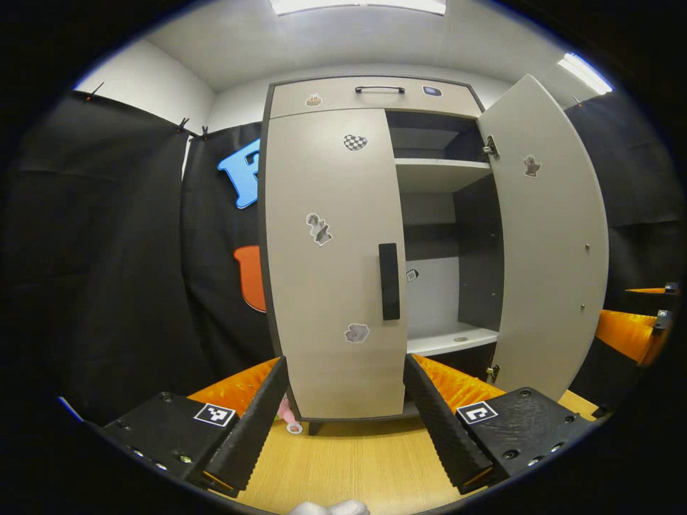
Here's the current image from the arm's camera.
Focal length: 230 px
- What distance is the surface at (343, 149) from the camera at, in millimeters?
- Around 391 millimeters
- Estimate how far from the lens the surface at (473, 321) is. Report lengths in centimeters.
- Around 56.0 centimeters
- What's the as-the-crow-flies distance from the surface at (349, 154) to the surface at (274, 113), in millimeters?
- Around 216 millimeters
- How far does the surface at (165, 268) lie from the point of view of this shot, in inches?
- Around 27.4 inches
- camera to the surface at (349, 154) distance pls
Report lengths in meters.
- Around 0.390 meters
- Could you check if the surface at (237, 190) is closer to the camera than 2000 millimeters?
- Yes
